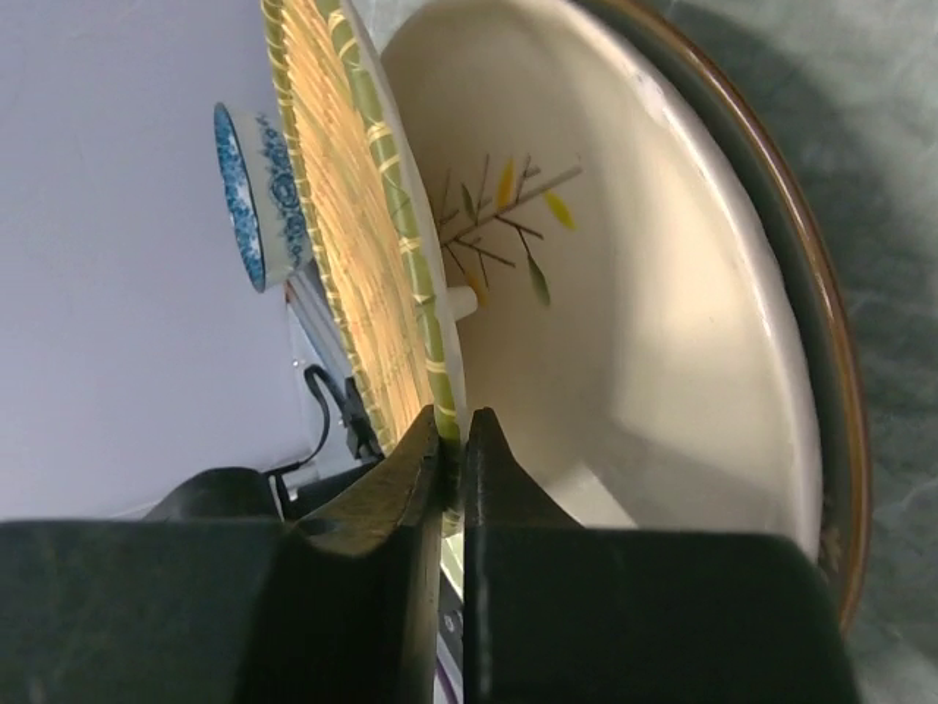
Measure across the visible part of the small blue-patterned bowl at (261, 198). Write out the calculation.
Actual span ≈ 9.9 cm
Edge pixels: (241, 113), (283, 280)
Span in the image = sqrt((283 - 241)^2 + (280 - 113)^2) = 172 px
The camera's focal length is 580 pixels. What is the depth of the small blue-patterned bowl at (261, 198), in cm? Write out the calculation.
Depth = focal length * actual span / span in the image = 580 * 9.9 / 172 = 33.4 cm
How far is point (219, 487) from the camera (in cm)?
31.7
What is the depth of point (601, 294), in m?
0.126
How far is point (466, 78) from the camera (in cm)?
14.7
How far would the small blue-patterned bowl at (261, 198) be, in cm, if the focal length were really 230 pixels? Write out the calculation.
Depth = focal length * actual span / span in the image = 230 * 9.9 / 172 = 13.2 cm
